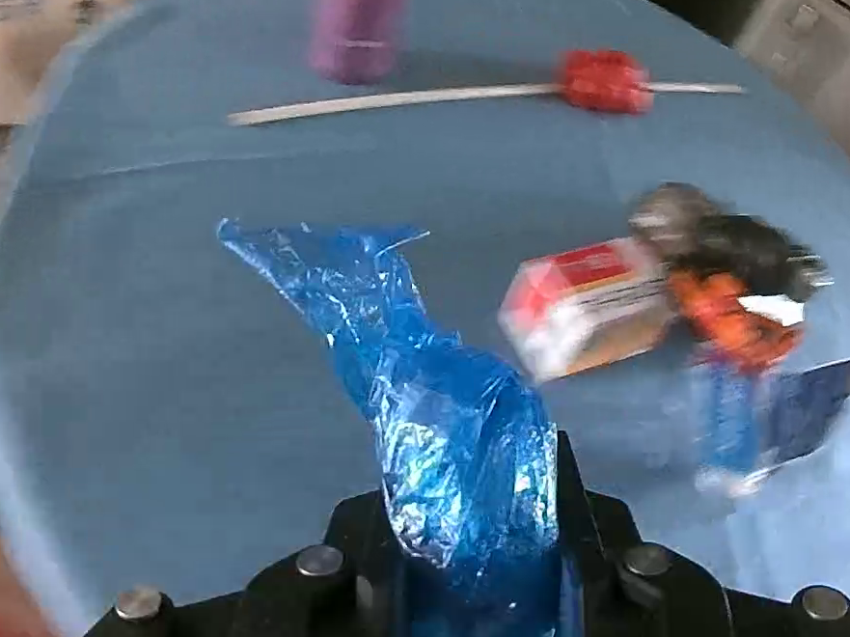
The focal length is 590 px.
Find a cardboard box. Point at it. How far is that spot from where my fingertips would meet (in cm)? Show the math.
Where the fingertips would meet: pixel (469, 449), depth ≈ 13.1 cm
Cardboard box: pixel (589, 307), depth ≈ 28.7 cm
Forward = object depth − fingertip depth = 28.7 − 13.1 = 15.6 cm
Right of the fingertips ≈ 5.8 cm
Down from the fingertips ≈ -2.9 cm
Distance = √(forward² + right² + down²) = √(15.6² + 5.8² + (-2.9)²) = 16.9 cm
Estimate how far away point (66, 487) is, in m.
0.200
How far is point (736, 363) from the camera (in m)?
0.277
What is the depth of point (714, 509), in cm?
28.7
